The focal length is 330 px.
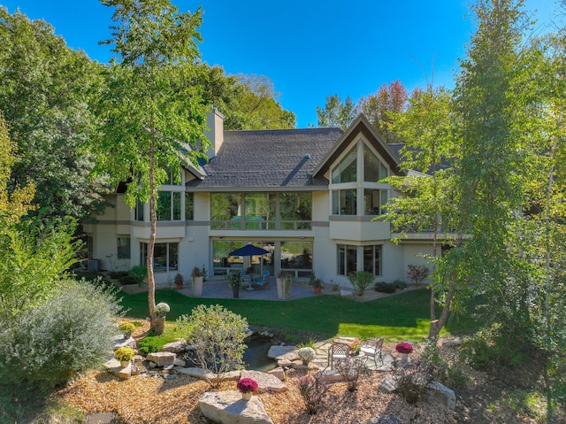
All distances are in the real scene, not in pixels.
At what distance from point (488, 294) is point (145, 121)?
420 inches

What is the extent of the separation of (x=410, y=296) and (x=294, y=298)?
18.6ft

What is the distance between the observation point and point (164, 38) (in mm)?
9797

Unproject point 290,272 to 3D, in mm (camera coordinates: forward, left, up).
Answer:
(19766, -447, -3572)

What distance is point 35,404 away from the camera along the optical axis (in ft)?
20.9

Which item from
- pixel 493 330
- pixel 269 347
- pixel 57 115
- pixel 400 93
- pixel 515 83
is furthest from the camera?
pixel 400 93

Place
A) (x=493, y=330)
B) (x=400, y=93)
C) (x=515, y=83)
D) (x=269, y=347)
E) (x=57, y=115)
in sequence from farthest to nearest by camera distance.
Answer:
(x=400, y=93)
(x=57, y=115)
(x=269, y=347)
(x=493, y=330)
(x=515, y=83)

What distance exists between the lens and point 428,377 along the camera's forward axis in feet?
22.2

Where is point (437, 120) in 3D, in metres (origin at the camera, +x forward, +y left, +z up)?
(9.75, -4.52, 2.67)

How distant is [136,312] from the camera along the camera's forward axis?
13484 millimetres

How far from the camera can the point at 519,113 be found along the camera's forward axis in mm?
7422

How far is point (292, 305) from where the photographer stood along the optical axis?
1473cm

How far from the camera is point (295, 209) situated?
19.6 meters

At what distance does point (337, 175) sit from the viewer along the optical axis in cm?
1791

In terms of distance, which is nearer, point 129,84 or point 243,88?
point 129,84

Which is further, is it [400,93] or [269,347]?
[400,93]

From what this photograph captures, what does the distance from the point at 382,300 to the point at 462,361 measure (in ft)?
23.1

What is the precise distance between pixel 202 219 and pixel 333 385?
558 inches

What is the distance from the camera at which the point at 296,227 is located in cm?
1947

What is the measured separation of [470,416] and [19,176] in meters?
18.1

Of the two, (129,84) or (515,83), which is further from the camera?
(129,84)

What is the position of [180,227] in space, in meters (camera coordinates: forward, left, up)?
(18.58, 5.70, -0.84)

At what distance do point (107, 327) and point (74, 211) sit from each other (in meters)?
11.1
